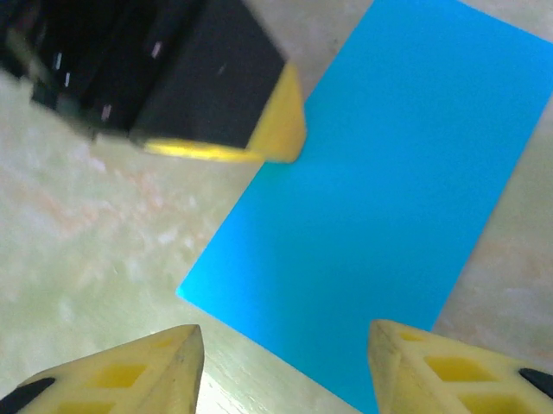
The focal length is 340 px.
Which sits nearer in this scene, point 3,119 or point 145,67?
point 145,67

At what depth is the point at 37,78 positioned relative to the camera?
9.0 cm

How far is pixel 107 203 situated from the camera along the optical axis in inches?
8.66

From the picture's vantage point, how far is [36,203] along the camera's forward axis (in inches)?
9.37

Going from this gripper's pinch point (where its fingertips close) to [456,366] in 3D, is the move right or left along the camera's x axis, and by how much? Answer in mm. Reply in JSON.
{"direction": "right", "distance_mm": 37}

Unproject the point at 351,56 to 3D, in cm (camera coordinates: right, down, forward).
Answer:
(3.5, -7.3, 16.2)

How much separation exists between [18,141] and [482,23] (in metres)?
0.33

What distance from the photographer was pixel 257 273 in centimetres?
14.1

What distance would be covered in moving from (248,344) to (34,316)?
14.4 centimetres

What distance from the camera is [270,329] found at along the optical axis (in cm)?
13.8

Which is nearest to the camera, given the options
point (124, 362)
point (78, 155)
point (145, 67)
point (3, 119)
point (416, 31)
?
point (124, 362)

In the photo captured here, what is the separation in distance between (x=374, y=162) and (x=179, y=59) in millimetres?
94

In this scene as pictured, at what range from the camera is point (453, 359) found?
2.79 inches

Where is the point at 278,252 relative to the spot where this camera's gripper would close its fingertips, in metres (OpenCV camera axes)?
(-0.002, -0.017, 0.050)

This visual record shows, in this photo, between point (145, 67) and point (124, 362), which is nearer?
point (124, 362)

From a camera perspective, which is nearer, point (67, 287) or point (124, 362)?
point (124, 362)

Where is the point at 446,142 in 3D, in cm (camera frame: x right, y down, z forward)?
(7.9, -3.1, 15.7)

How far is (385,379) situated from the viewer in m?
0.08

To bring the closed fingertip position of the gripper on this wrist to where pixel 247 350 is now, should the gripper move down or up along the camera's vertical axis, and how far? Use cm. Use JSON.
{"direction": "down", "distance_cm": 3.5}

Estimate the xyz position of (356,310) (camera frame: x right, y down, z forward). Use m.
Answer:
(0.033, 0.044, 0.142)

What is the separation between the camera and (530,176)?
15.5 centimetres

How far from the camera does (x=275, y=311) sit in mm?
139

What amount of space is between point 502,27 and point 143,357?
208 mm

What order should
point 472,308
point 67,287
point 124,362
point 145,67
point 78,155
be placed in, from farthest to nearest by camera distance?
point 78,155
point 67,287
point 472,308
point 145,67
point 124,362

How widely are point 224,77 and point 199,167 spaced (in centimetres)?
10.6

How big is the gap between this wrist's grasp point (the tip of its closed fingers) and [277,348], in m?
0.05

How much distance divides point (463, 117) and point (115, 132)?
15.1 centimetres
